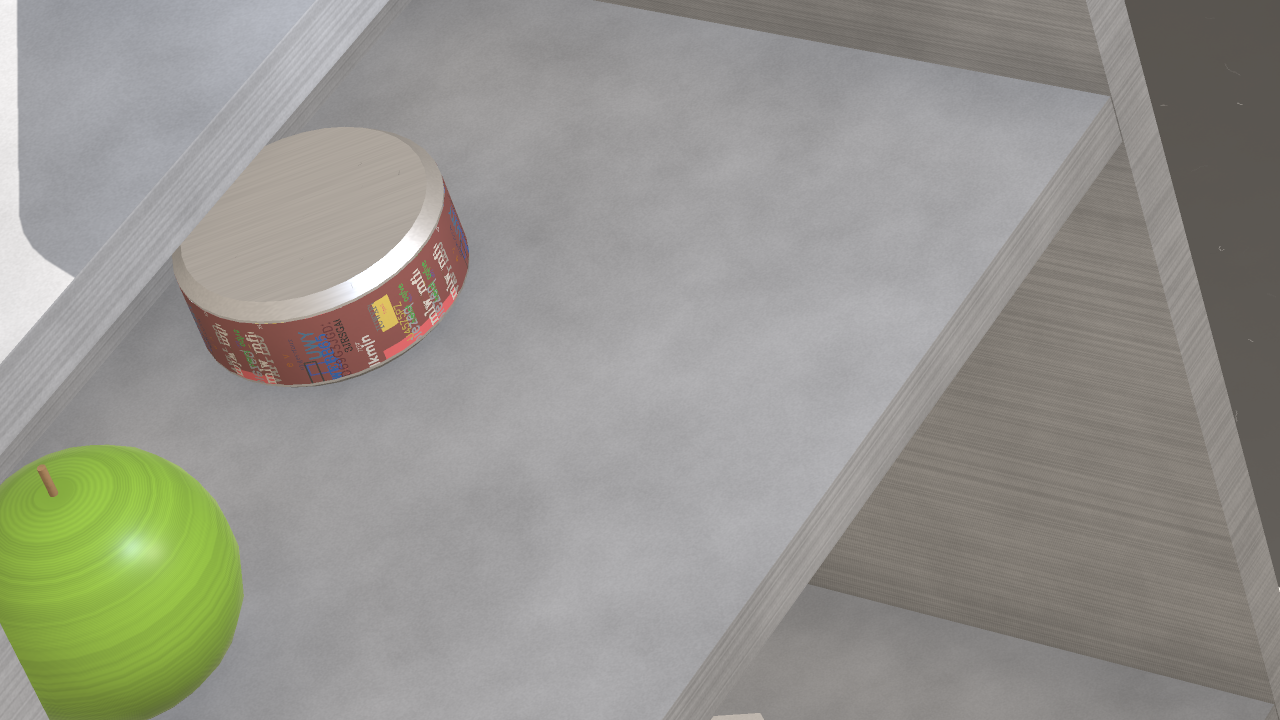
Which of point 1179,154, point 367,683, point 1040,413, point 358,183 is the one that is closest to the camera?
point 367,683

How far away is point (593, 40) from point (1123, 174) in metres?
0.18

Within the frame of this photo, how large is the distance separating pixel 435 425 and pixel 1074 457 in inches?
10.19

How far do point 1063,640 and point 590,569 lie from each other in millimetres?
343

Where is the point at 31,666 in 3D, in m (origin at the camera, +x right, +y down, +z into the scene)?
(-0.165, 0.083, 1.335)

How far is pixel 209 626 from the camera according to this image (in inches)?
52.93

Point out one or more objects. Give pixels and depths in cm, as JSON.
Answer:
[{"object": "can", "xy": [324, 258], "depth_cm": 144.7}]

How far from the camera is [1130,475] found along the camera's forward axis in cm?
158.7

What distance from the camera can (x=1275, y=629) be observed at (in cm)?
162.2

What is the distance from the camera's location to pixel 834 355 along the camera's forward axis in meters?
1.41

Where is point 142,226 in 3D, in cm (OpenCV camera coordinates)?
(-11.1, -3.0, 110.1)

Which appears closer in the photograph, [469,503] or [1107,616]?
[469,503]

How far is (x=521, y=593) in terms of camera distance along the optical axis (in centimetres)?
137.2

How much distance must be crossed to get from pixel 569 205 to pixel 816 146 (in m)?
0.08

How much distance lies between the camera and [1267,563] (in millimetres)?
1608

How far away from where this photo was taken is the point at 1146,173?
1487 millimetres

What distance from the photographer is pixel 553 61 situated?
5.070 feet

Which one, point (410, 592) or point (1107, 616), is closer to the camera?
point (410, 592)
